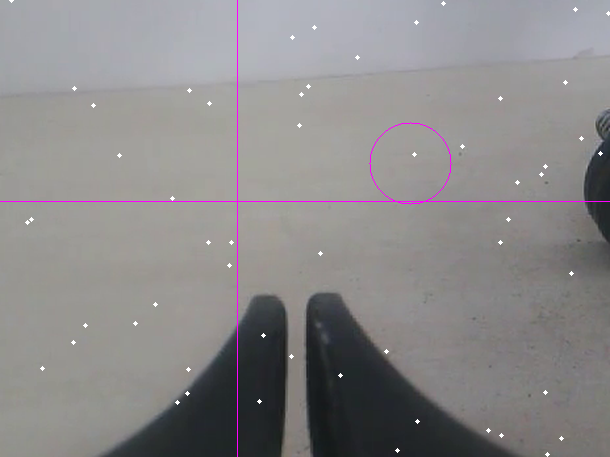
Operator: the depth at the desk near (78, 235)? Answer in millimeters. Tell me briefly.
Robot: The scene depth at the desk near (78, 235) is 457 millimeters.
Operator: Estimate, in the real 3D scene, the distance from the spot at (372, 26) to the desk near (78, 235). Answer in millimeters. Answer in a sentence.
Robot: The segment joining the spot at (372, 26) and the desk near (78, 235) has a length of 356 millimeters.
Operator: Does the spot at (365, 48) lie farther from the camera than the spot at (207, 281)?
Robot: Yes.
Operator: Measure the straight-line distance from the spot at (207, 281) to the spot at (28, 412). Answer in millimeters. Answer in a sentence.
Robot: From the spot at (207, 281) to the spot at (28, 412) it is 124 millimeters.
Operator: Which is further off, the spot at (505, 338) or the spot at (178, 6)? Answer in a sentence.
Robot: Seen from the camera, of the spot at (505, 338) and the spot at (178, 6) the further one is the spot at (178, 6).
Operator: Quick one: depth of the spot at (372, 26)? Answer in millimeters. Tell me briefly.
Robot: The spot at (372, 26) sits 638 millimeters from the camera.
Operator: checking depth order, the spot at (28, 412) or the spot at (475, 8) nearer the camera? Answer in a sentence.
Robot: Between the spot at (28, 412) and the spot at (475, 8), the one more in the foreground is the spot at (28, 412).
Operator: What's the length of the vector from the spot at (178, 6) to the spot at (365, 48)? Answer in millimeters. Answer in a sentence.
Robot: The spot at (178, 6) and the spot at (365, 48) sit about 192 millimeters from each other.
